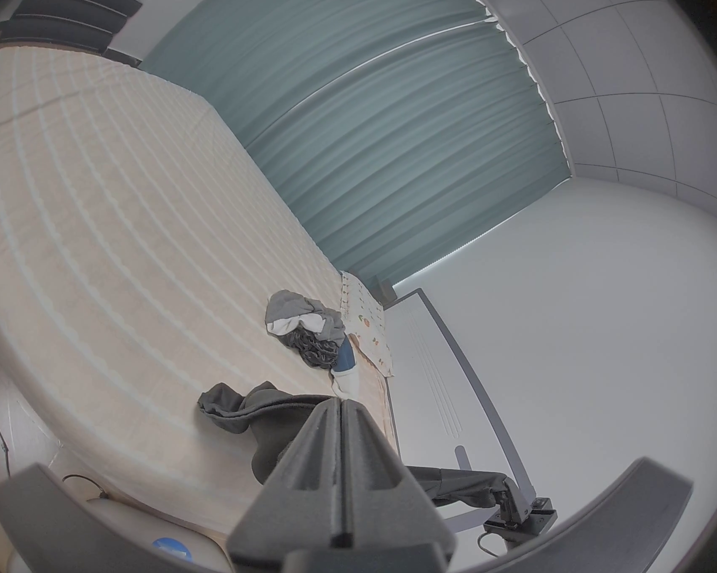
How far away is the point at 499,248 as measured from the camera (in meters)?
1.536

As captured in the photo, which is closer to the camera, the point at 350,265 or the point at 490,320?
the point at 490,320

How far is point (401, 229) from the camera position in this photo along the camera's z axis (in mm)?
1813

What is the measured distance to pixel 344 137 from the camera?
1.467 metres

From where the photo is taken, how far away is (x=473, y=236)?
186.2 centimetres

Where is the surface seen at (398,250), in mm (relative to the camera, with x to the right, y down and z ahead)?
(347, -314, 1899)

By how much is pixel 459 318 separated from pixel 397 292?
69.7 cm

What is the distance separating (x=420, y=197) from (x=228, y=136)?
1452 millimetres

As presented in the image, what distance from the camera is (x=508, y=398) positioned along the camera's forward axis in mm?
723

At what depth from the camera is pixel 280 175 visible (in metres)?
1.556

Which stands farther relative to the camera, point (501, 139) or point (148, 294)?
point (501, 139)

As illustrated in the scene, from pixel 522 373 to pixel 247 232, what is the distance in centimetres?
122.9

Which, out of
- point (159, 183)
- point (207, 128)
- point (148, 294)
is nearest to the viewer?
point (148, 294)

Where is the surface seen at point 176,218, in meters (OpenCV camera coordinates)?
(-0.450, -0.175, 0.424)

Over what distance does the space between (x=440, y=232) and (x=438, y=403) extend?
142.2 cm

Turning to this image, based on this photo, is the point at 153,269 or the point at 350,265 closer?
the point at 153,269

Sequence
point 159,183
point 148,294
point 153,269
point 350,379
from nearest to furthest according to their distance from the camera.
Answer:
1. point 148,294
2. point 153,269
3. point 159,183
4. point 350,379

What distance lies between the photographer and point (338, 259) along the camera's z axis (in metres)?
1.905

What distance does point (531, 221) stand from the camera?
152.6 cm

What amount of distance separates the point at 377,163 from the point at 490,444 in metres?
1.819

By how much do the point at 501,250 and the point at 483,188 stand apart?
0.586 metres

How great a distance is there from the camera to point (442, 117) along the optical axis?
141.5cm

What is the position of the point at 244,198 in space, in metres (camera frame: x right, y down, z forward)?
(-0.482, -0.381, 0.826)
